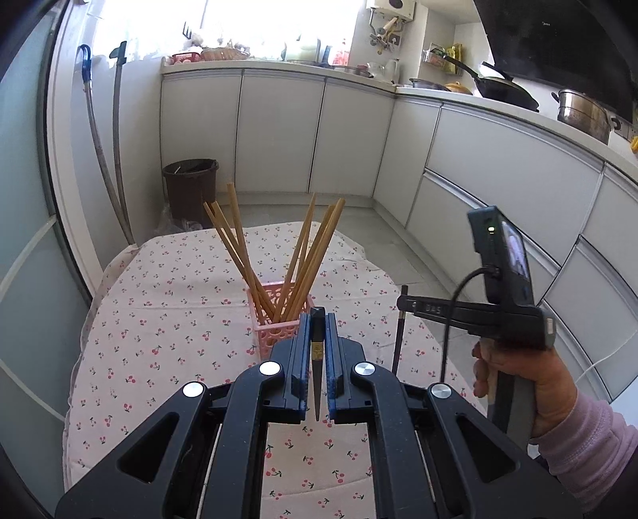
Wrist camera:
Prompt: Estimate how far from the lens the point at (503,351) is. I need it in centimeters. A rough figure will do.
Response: Approximately 12 centimeters.

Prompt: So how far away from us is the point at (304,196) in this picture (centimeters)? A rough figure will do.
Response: Approximately 134 centimeters.

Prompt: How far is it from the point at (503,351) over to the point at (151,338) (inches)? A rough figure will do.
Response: Approximately 17 inches.

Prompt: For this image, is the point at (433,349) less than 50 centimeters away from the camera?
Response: Yes.

